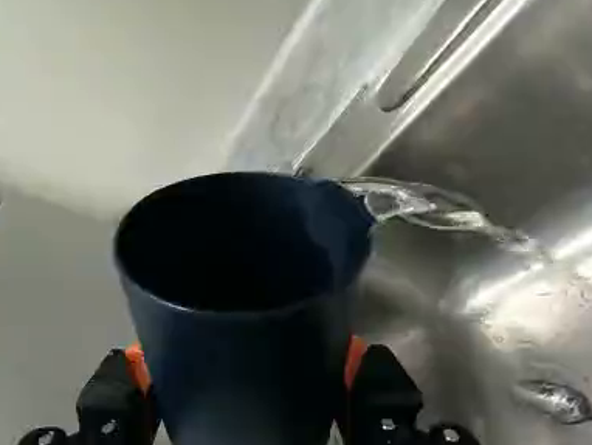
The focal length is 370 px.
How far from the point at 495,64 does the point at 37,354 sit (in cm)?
49.5

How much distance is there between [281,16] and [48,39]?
26.7 centimetres

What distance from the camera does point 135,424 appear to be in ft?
0.38

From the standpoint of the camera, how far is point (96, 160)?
52.1 centimetres

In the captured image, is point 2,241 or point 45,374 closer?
point 45,374

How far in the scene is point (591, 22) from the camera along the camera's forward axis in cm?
29.1

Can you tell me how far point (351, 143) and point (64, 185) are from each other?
43.9 centimetres

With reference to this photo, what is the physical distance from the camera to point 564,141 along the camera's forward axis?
34.2cm

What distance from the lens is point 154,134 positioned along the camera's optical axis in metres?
0.50

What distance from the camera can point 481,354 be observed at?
390 mm

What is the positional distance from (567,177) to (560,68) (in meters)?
0.10

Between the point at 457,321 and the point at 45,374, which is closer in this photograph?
the point at 45,374

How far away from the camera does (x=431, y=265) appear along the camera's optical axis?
420 millimetres

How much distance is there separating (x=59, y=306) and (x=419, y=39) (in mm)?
464

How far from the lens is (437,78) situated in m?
0.33

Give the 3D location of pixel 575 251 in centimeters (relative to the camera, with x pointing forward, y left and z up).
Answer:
(37.3, -25.4, -3.0)

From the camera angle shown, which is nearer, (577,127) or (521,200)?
(577,127)

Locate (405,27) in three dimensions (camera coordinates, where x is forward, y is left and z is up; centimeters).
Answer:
(40.6, -10.5, 19.0)

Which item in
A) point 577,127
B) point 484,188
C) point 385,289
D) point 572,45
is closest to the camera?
point 572,45

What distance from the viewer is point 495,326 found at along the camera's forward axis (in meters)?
0.40

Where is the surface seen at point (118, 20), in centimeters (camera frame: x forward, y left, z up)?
(41.1, 19.6, 22.1)

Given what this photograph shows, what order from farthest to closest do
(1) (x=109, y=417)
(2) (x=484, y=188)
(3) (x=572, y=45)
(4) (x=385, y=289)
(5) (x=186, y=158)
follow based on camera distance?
(5) (x=186, y=158) > (4) (x=385, y=289) > (2) (x=484, y=188) > (3) (x=572, y=45) > (1) (x=109, y=417)

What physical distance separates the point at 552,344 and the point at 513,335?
3.2 centimetres
